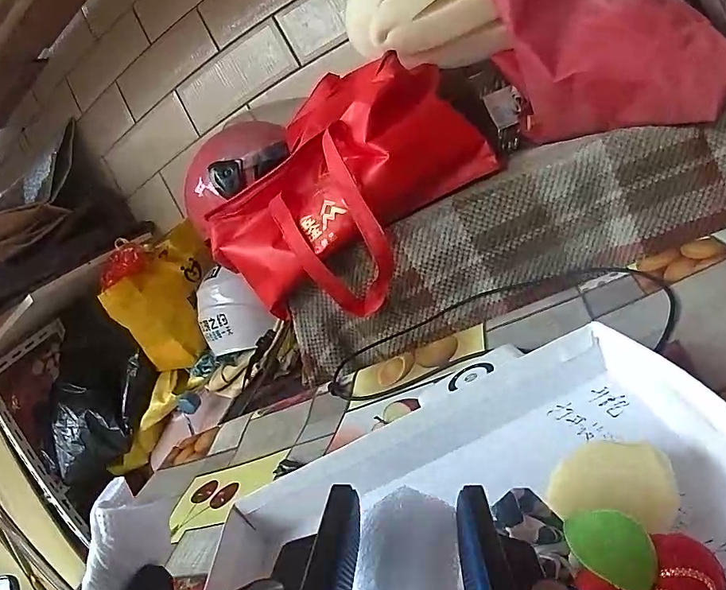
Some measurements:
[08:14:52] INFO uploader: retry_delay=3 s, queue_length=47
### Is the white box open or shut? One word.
Open

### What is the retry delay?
3 s

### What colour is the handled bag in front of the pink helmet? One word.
Red

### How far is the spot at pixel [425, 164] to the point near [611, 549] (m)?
Around 0.500 m.

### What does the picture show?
A gripper reaches over a white box holding colourful soft-looking items, on a cluttered surface with bags and helmets by a tiled wall.

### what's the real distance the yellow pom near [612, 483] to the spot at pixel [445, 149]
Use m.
It's about 0.467 m.

